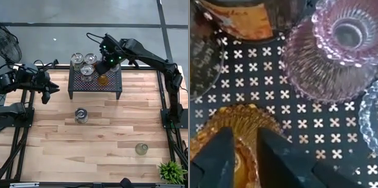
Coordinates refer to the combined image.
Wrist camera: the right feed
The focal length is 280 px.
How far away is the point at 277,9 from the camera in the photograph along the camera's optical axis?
0.489ft

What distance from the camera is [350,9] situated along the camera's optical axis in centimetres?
12.4

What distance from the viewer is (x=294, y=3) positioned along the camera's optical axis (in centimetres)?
15.9

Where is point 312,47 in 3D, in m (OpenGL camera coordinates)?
(0.016, 0.027, -0.169)

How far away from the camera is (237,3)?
12.7 centimetres

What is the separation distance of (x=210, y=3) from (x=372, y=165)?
0.152 meters

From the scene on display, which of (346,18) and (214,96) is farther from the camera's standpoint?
(214,96)

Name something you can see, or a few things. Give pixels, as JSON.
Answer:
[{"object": "amber holder", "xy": [238, 131]}]

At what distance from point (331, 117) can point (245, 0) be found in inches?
4.46

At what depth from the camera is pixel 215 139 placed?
0.089m

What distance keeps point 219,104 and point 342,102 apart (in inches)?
3.53

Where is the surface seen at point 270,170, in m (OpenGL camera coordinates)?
(-0.005, -0.024, -0.087)

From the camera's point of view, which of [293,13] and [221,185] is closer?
[221,185]

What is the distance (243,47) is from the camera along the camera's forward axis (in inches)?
8.27

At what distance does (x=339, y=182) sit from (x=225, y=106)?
5.93 inches

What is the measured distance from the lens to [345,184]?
0.067m

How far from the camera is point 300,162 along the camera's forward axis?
0.076 metres
